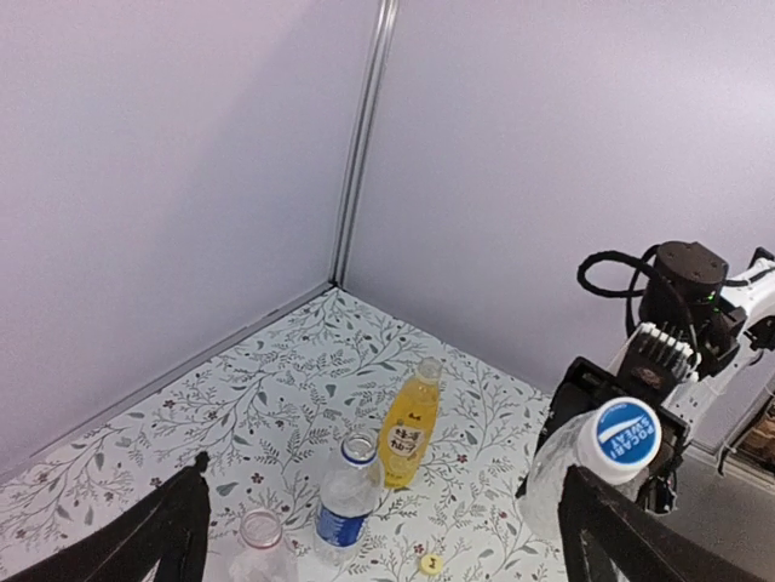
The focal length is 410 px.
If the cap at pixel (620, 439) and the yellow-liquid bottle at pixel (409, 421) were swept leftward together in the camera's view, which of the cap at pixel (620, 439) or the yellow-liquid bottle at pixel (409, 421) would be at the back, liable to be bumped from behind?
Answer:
The cap.
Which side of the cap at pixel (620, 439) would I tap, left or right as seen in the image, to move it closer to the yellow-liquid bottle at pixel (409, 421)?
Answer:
Right.
